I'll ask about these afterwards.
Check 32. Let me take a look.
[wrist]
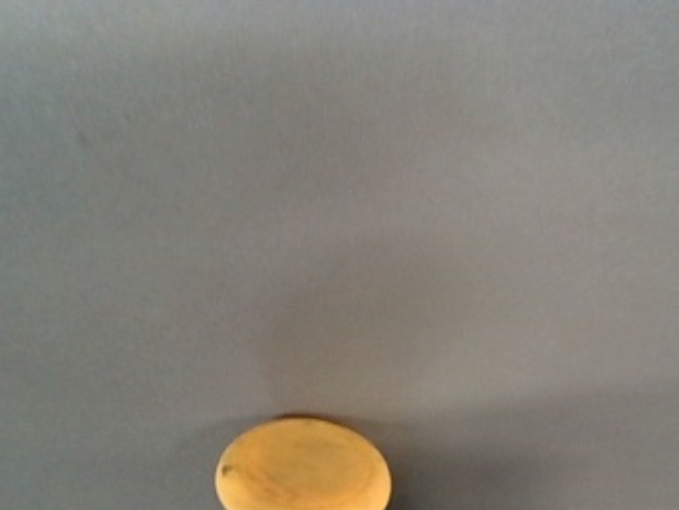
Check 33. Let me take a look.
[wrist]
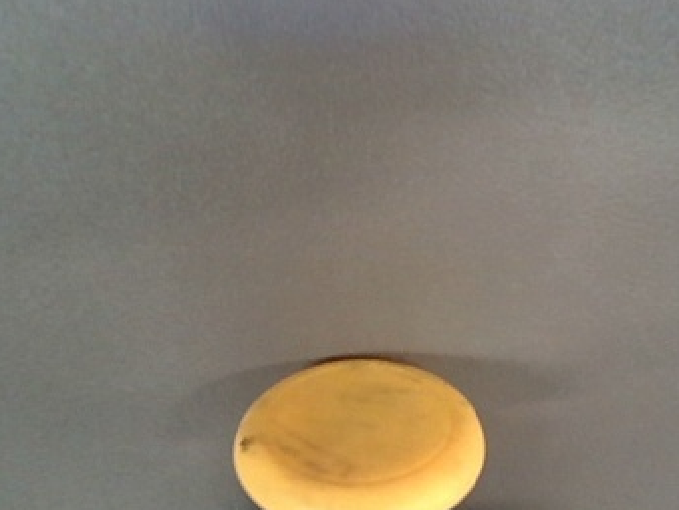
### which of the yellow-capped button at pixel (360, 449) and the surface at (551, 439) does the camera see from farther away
The surface at (551, 439) lies farther out.

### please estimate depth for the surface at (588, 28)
4 inches or so.

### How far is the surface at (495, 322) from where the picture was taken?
That's 5 inches.

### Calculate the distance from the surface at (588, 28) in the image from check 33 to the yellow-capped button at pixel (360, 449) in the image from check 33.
I'd say 3 inches.

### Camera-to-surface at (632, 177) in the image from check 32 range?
I'd estimate 6 inches.

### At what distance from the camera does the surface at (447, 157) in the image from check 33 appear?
It's roughly 5 inches from the lens.

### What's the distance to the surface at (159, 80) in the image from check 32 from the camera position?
Approximately 6 inches.

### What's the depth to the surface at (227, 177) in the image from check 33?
Roughly 5 inches.

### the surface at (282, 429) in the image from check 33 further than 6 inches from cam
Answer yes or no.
no

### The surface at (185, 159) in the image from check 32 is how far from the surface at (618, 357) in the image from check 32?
I'd say 4 inches.

